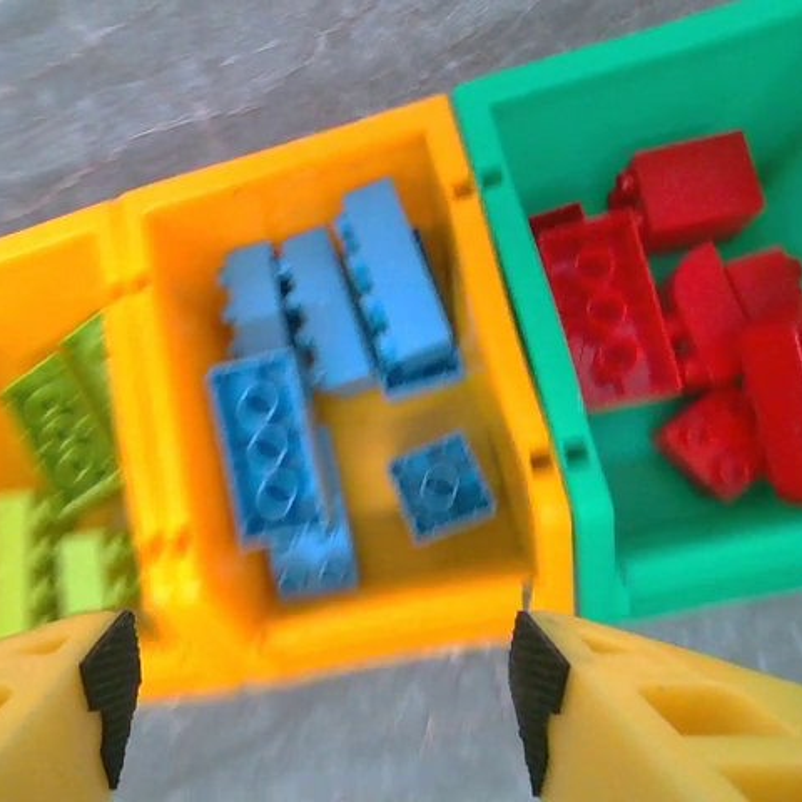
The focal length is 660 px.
- Which way should I slide the picture under the crop box to centre the green bin at [649, 577], right or left?
= left
- Would the green bin at [649, 577] be on the right or left hand side of a person facing the camera head-on?
= left
